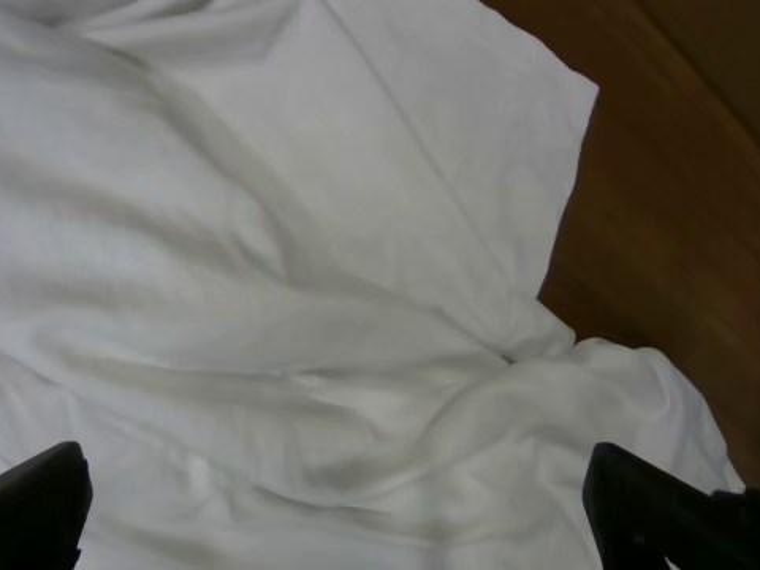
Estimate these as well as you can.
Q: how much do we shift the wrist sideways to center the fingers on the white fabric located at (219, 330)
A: Looks like 5.8 centimetres left.
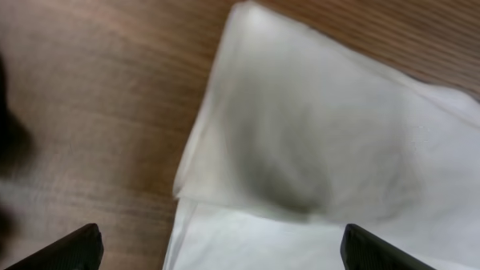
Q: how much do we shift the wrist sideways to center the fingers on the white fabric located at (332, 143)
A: Looks like 5.1 centimetres right.
